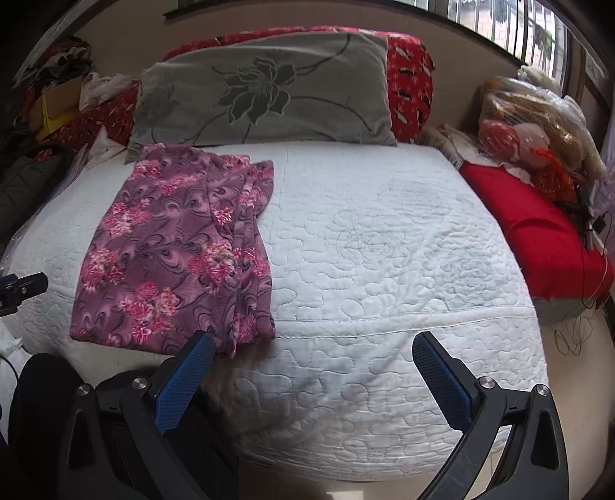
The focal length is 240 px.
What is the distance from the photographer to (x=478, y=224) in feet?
1.006

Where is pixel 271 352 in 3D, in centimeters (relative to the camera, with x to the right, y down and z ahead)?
(-3.4, 7.6, 19.0)

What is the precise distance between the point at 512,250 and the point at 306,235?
0.451 m

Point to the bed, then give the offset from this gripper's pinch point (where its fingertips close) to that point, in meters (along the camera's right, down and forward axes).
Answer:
(384,239), offset (0.086, -0.064, 0.141)

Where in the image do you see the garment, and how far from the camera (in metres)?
[181, 250], 0.206 metres

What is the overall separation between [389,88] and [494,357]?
613 millimetres

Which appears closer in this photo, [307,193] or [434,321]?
[434,321]

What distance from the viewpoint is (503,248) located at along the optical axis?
0.285m

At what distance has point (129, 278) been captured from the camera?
0.185m

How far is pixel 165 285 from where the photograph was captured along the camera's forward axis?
18.6 cm

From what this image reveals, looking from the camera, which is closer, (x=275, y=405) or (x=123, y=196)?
(x=275, y=405)

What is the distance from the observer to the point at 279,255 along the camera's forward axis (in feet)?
0.818

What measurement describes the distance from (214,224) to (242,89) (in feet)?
1.187

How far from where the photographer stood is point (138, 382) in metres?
0.060

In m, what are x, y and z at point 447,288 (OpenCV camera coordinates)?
(0.150, 0.028, 0.228)

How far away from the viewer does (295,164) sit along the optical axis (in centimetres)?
37.4

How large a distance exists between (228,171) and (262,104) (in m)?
0.220

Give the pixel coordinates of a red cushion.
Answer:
(538, 239)

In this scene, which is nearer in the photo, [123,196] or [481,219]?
[123,196]

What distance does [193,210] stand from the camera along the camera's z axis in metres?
0.232
